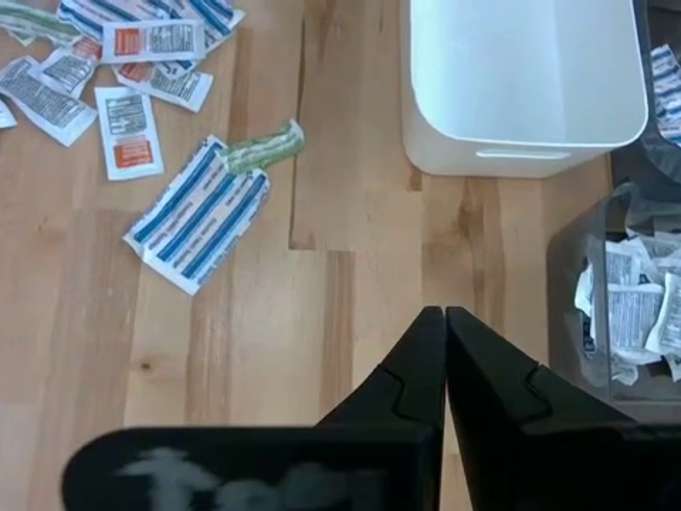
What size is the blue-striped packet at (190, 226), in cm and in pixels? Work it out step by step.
Physical size ≈ 7.4 cm
Edges: (156, 268), (233, 175)
Size in the image = √((233 - 156)² + (268 - 175)²) = 121 px
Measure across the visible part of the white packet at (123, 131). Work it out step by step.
Physical size ≈ 3.2 cm
Edges: (102, 135), (155, 126)
Size in the image = √((155 - 102)² + (135 - 126)²) = 54 px
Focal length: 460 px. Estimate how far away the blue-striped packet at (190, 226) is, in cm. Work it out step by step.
Depth = focal length × physical size / size in the image = 460 × 7.4 / 121 = 28.1 cm
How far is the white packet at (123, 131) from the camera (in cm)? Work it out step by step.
Depth = focal length × physical size / size in the image = 460 × 3.2 / 54 = 27.3 cm
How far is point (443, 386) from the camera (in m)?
0.07
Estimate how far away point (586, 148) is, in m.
0.26
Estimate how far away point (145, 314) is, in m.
0.28
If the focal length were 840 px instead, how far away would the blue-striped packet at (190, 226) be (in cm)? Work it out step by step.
Depth = focal length × physical size / size in the image = 840 × 7.4 / 121 = 51.4 cm
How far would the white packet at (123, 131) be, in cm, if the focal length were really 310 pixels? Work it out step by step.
Depth = focal length × physical size / size in the image = 310 × 3.2 / 54 = 18.4 cm
